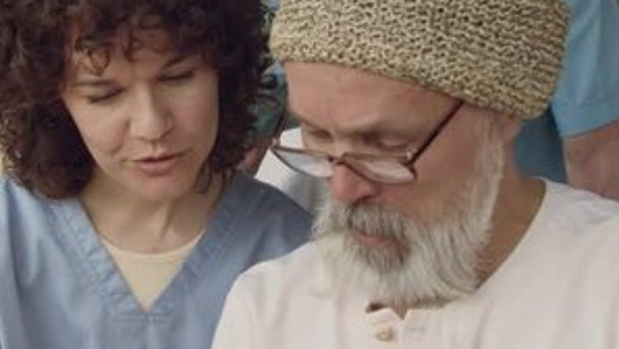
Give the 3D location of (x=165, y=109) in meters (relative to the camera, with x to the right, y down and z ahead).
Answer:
(-0.16, -0.07, 1.67)

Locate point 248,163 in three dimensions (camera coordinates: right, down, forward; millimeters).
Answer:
(-87, -16, 2116)

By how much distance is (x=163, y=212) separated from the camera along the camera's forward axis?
1.79 metres

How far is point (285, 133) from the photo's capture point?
5.95 ft

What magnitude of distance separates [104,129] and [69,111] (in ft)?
0.33

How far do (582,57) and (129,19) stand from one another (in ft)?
1.82

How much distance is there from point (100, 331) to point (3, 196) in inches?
8.1

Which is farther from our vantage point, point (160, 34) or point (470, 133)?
point (160, 34)

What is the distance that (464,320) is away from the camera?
4.63 feet

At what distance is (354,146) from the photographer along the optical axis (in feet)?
4.44

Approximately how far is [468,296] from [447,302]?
2cm

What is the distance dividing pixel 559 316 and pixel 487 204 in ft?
0.40

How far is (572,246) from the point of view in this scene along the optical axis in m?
1.41

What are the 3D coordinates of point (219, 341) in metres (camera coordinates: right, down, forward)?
(-0.09, 0.17, 1.53)

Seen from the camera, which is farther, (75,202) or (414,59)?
(75,202)

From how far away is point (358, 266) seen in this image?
141 centimetres

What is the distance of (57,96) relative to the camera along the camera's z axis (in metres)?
1.73

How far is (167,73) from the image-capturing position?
5.51ft

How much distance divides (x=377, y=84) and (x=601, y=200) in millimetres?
303

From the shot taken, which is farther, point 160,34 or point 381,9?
point 160,34

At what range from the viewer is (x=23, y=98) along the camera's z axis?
68.1 inches
